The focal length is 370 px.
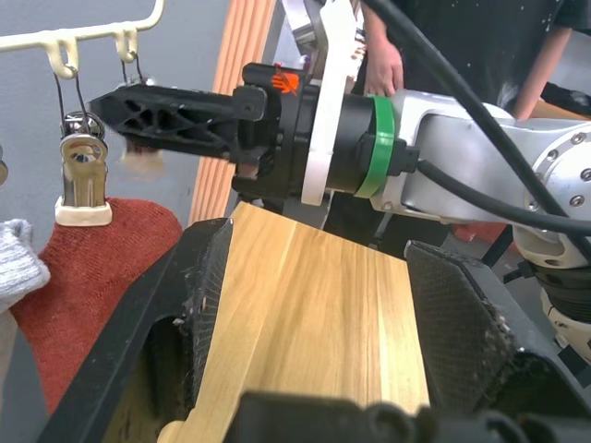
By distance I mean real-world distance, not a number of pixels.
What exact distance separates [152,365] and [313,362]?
33.3cm

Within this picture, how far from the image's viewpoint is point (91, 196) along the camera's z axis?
14.0 cm

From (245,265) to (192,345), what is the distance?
418 millimetres

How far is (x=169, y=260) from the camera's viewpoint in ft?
0.24

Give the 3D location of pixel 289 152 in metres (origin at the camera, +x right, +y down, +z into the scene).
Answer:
(-0.002, -0.028, 0.149)

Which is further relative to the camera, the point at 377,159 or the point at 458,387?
the point at 377,159

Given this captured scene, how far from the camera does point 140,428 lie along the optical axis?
0.191 ft

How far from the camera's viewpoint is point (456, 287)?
76 millimetres

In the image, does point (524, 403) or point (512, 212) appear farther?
point (512, 212)

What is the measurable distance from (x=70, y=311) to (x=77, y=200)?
44mm

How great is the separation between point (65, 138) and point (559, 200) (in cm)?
20.1

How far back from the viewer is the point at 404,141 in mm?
149

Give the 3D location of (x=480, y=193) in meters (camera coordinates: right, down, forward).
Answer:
(0.074, -0.012, 0.144)

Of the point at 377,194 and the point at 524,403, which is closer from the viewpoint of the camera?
the point at 524,403

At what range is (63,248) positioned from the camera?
14.1cm

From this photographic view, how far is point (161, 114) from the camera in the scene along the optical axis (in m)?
0.14

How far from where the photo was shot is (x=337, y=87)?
0.447 ft

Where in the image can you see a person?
(443,47)
